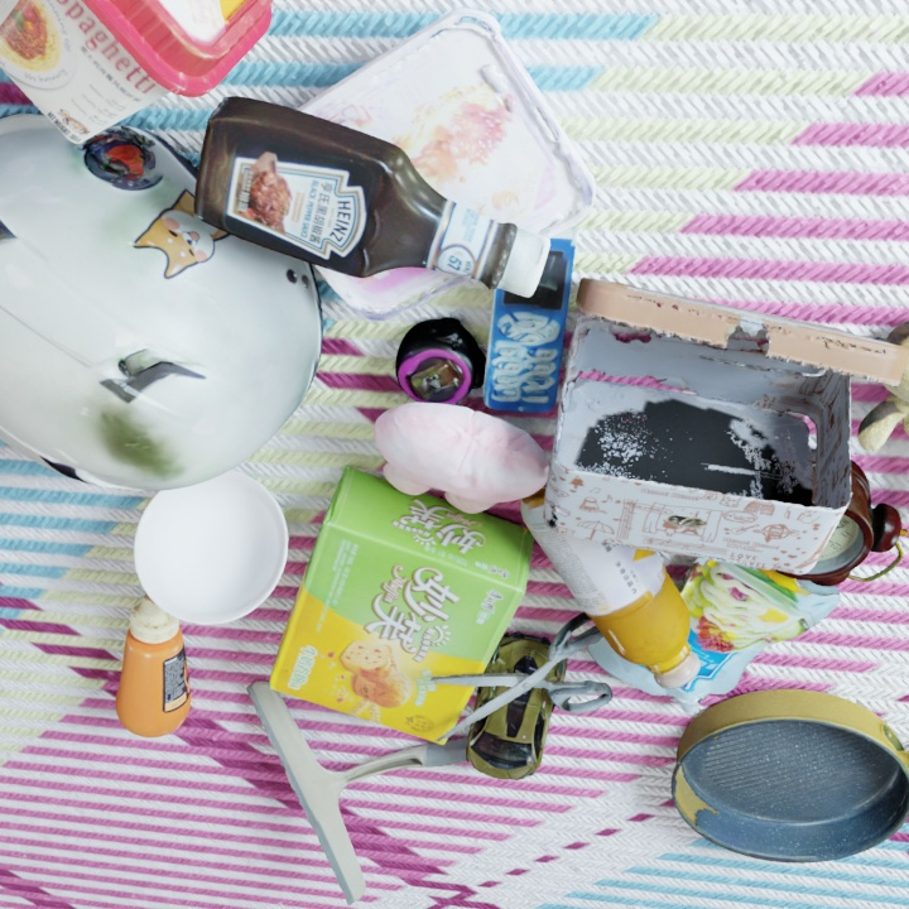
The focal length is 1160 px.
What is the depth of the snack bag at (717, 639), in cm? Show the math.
Edge pixels: (590, 653), (839, 593)
True size ≈ 19.8 cm
Size in pixels = √((839 − 590)² + (653 − 593)²) = 256 px
Distance from the camera = focal length × true size ÷ size in pixels = 1160 × 19.8 ÷ 256 = 89.7 cm
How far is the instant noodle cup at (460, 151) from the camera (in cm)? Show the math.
Edge pixels: (324, 279), (564, 131)
True size ≈ 16.4 cm
Size in pixels = √((564 − 324)² + (279 − 131)²) = 282 px
Distance from the camera = focal length × true size ÷ size in pixels = 1160 × 16.4 ÷ 282 = 67.5 cm
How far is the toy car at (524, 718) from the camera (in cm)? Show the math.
Edge pixels: (530, 633), (495, 778)
True size ≈ 12.5 cm
Size in pixels = √((530 − 495)² + (778 − 633)²) = 149 px
Distance from the camera = focal length × true size ÷ size in pixels = 1160 × 12.5 ÷ 149 = 97.3 cm
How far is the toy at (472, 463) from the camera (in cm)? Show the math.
Edge pixels: (374, 429), (546, 481)
True size ≈ 12.3 cm
Size in pixels = √((546 − 374)² + (481 − 429)²) = 180 px
Distance from the camera = focal length × true size ÷ size in pixels = 1160 × 12.3 ÷ 180 = 79.3 cm
